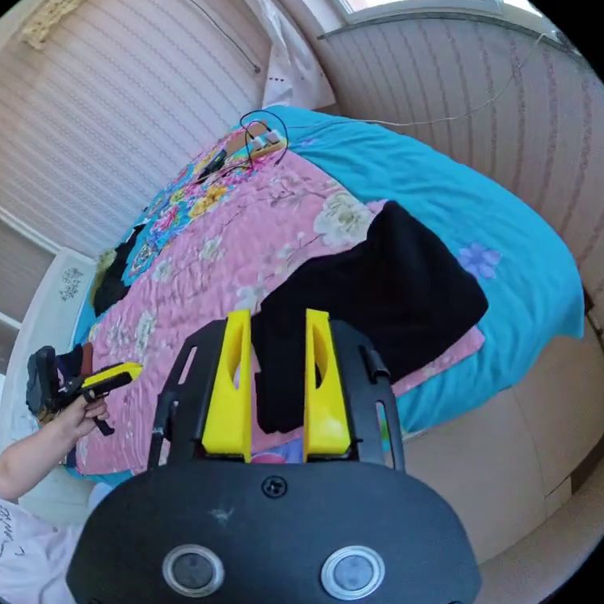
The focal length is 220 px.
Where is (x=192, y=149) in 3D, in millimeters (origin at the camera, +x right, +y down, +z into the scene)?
(-856, -1286, 1467)

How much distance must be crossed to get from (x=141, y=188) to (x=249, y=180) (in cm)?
145.2

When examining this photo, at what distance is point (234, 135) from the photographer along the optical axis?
1189 millimetres

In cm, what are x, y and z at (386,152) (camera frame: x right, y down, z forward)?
(22.7, -38.0, 48.9)

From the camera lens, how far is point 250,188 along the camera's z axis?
72.8 centimetres

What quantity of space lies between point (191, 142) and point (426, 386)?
211.6 centimetres

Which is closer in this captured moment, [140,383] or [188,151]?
[140,383]

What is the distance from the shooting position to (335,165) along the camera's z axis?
1.842 ft

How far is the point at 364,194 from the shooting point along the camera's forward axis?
0.47m

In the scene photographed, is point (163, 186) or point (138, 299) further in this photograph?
point (163, 186)

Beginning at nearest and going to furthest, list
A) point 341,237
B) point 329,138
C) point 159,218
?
point 341,237, point 329,138, point 159,218

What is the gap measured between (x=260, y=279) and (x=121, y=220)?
2.00m

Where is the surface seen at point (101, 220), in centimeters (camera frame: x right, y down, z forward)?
(-179.4, -78.6, 143.6)

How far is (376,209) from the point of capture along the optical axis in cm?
42.6

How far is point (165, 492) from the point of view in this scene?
0.04 m

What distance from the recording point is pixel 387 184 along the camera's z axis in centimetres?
45.0

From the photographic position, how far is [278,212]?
574 millimetres

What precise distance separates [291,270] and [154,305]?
539mm

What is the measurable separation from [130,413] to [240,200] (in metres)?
0.79

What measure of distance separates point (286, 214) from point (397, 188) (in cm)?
27.5

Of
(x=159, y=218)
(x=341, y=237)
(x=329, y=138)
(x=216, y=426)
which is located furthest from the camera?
(x=159, y=218)

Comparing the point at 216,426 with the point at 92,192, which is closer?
the point at 216,426

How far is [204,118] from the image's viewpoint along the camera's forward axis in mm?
1336
